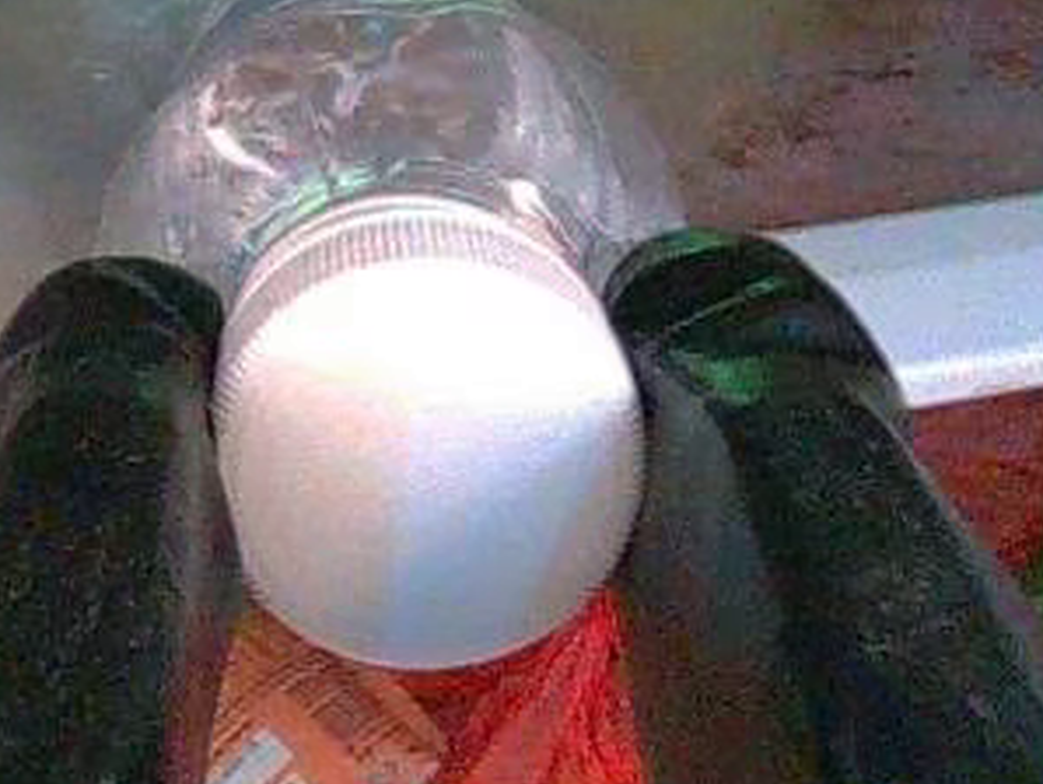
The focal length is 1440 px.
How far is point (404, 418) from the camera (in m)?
0.08
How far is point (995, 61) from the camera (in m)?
0.28
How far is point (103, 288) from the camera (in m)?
0.09
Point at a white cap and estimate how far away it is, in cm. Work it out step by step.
Pixel: (425, 393)
Endpoints: (428, 201), (428, 666)
Size in the image = 666 - 201 = 465 px
True size: about 2.9 cm
Depth = focal length * true size / size in the image = 1440 * 2.9 / 465 = 9.0 cm
